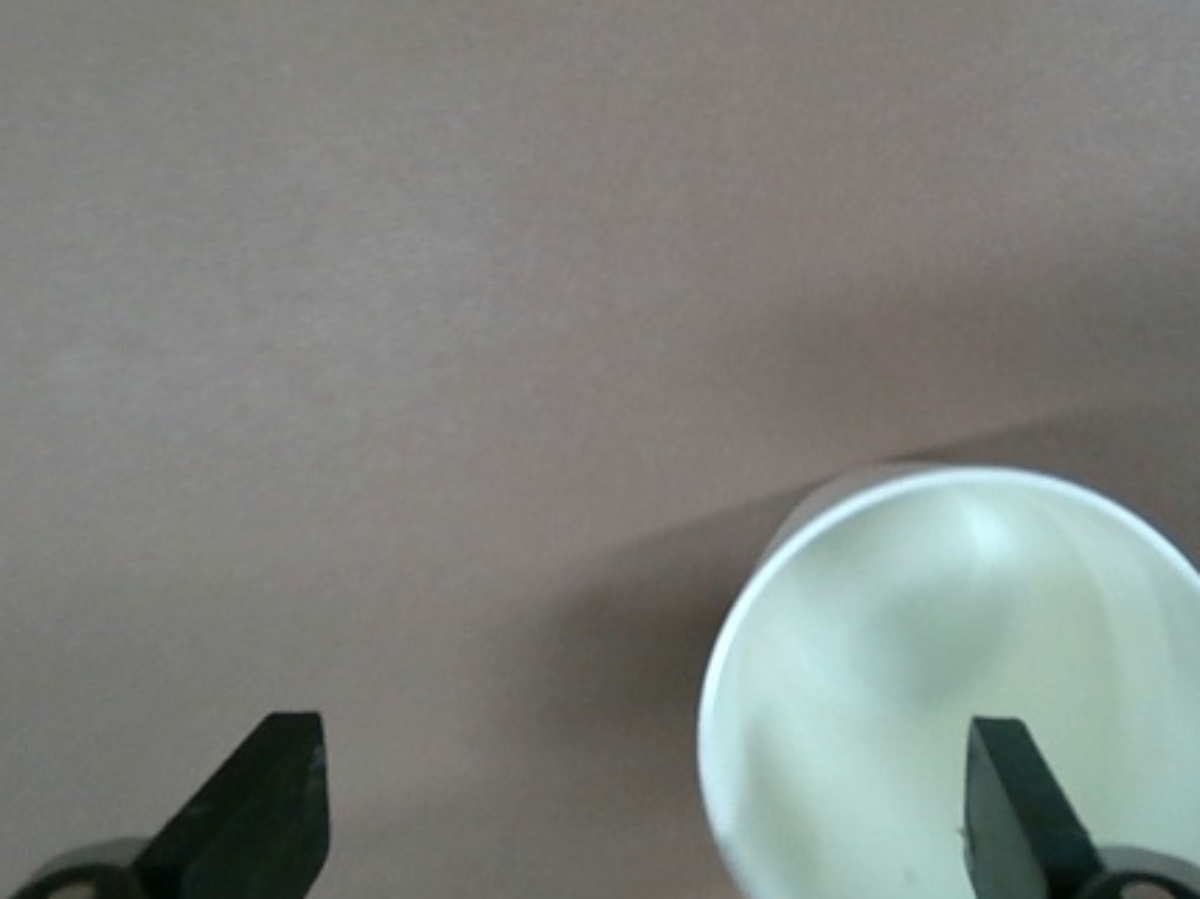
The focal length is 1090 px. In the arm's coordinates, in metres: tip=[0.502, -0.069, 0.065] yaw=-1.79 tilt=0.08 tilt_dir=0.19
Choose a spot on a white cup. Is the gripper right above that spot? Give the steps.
White cup: at (920, 599)
Spot straight below the gripper: (679, 648)
Offset right in the image ≈ 0.052 m
Offset up in the image ≈ 0.011 m
Image right, in the arm's axes = (cos(yaw), sin(yaw)) = (cos(-1.79), sin(-1.79)) = (-0.217, -0.976)
Image up, in the arm's axes = (-sin(yaw), cos(yaw)) = (0.976, -0.217)
Move = offset right × image right + offset up × image up = 0.052 × (-0.217, -0.976) + 0.011 × (0.976, -0.217) = (-0.001, -0.053) m
New position = tip + move = (0.502, -0.069) + (-0.001, -0.053) = (0.501, -0.122) m
Length of the move = √((-0.001)² + (-0.053)²) = 0.053 m
Lined up (within 0.02 m)? 0.053 ≥ 0.02, so no
